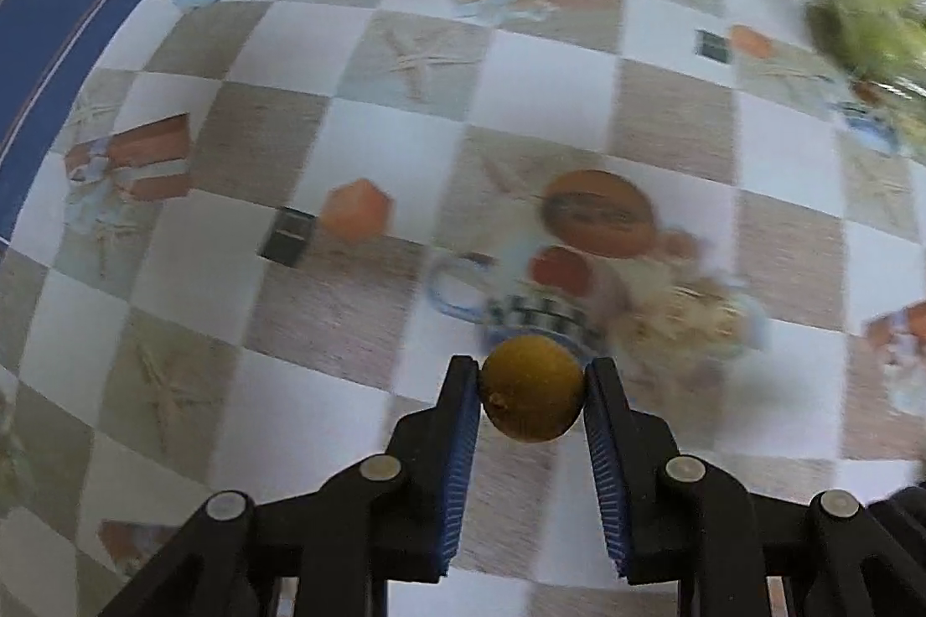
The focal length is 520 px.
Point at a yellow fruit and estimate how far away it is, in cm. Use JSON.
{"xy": [532, 385], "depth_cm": 10.7}
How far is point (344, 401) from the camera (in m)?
0.184
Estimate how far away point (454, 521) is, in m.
0.073
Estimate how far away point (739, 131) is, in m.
0.251
